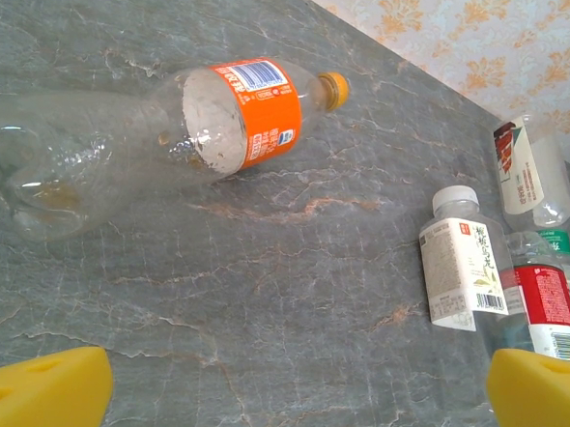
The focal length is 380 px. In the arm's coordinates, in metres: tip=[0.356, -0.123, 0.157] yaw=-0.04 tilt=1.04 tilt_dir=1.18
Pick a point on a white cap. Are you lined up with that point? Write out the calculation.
White cap: at (455, 197)
Spot straight below the gripper: (168, 400)
Error right in the picture: about 0.221 m
Error up in the picture: about 0.172 m
Picture right, in the arm's axes = (cos(yaw), sin(yaw)) = (cos(-0.04), sin(-0.04)) = (0.999, -0.040)
Picture up, in the arm's axes = (-sin(yaw), cos(yaw)) = (0.040, 0.999)
Move = error right * picture right + error up * picture up = 0.221 * (0.999, -0.040) + 0.172 * (0.040, 0.999) = (0.228, 0.163) m
New position = tip + move = (0.356, -0.123) + (0.228, 0.163) = (0.584, 0.040) m
Distance to move = sqrt(0.228^2 + 0.163^2) = 0.280 m
Lined up (within 0.02 m)? 0.280 >= 0.02, so no
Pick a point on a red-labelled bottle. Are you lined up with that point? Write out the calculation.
Red-labelled bottle: at (542, 307)
Spot straight below the gripper: (168, 400)
Error right in the picture: about 0.283 m
Error up in the picture: about 0.074 m
Picture right, in the arm's axes = (cos(yaw), sin(yaw)) = (cos(-0.04), sin(-0.04)) = (0.999, -0.040)
Picture up, in the arm's axes = (-sin(yaw), cos(yaw)) = (0.040, 0.999)
Move = error right * picture right + error up * picture up = 0.283 * (0.999, -0.040) + 0.074 * (0.040, 0.999) = (0.286, 0.063) m
New position = tip + move = (0.356, -0.123) + (0.286, 0.063) = (0.642, -0.060) m
Distance to move = sqrt(0.286^2 + 0.063^2) = 0.293 m
Lined up (within 0.02 m)? 0.293 >= 0.02, so no
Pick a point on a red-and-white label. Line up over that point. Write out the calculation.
Red-and-white label: at (526, 172)
Spot straight below the gripper: (168, 400)
Error right in the picture: about 0.335 m
Error up in the picture: about 0.232 m
Picture right, in the arm's axes = (cos(yaw), sin(yaw)) = (cos(-0.04), sin(-0.04)) = (0.999, -0.040)
Picture up, in the arm's axes = (-sin(yaw), cos(yaw)) = (0.040, 0.999)
Move = error right * picture right + error up * picture up = 0.335 * (0.999, -0.040) + 0.232 * (0.040, 0.999) = (0.344, 0.218) m
New position = tip + move = (0.356, -0.123) + (0.344, 0.218) = (0.700, 0.095) m
Distance to move = sqrt(0.344^2 + 0.218^2) = 0.407 m
Lined up to begin with (within 0.02 m)? 0.407 >= 0.02, so no
